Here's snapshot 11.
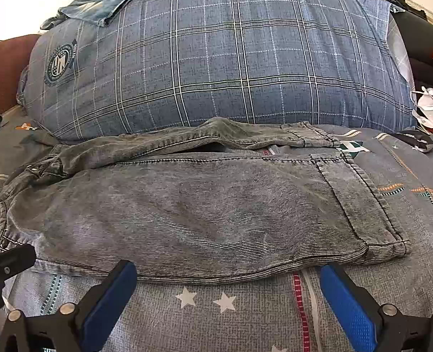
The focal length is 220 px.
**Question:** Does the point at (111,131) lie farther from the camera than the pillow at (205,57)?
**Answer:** yep

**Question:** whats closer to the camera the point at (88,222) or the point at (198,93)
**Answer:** For the point at (88,222) versus the point at (198,93), closer to the camera is the point at (88,222).

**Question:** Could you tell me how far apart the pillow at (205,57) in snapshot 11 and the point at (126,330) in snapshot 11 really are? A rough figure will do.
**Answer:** The distance separating the pillow at (205,57) in snapshot 11 and the point at (126,330) in snapshot 11 is roughly 493 millimetres.

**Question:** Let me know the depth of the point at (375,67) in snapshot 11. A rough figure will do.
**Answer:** The point at (375,67) in snapshot 11 appears at a camera distance of 379 millimetres.

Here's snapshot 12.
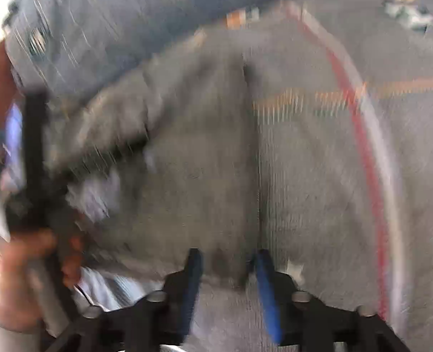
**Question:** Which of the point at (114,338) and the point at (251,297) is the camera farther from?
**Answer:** Of the point at (114,338) and the point at (251,297), the camera is farther from the point at (251,297).

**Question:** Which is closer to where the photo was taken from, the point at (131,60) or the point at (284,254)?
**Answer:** In the comparison between the point at (131,60) and the point at (284,254), the closer to the camera is the point at (284,254).

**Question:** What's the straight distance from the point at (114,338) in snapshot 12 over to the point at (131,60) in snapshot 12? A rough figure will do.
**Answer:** A straight line from the point at (114,338) in snapshot 12 to the point at (131,60) in snapshot 12 would be 423 millimetres long.

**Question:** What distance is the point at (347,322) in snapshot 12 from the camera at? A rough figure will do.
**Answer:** The point at (347,322) in snapshot 12 sits 57 millimetres from the camera.

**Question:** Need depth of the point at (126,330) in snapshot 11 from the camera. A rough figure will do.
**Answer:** From where the picture was taken, the point at (126,330) in snapshot 11 is about 152 millimetres away.

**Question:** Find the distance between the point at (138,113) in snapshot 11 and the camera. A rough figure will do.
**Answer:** The photo places the point at (138,113) in snapshot 11 at a depth of 501 millimetres.

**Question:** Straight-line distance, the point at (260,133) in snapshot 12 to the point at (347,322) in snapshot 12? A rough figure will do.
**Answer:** Measured point to point, the point at (260,133) in snapshot 12 and the point at (347,322) in snapshot 12 are 154 millimetres apart.

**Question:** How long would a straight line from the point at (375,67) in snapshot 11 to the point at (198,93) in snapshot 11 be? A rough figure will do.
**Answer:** Straight-line distance, the point at (375,67) in snapshot 11 to the point at (198,93) in snapshot 11: 427 millimetres.

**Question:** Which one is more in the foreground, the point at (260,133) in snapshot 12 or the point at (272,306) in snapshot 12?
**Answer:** For the point at (260,133) in snapshot 12 versus the point at (272,306) in snapshot 12, closer to the camera is the point at (272,306) in snapshot 12.

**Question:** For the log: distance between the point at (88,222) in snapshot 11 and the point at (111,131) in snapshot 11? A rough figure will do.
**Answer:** From the point at (88,222) in snapshot 11 to the point at (111,131) in snapshot 11 it is 346 millimetres.

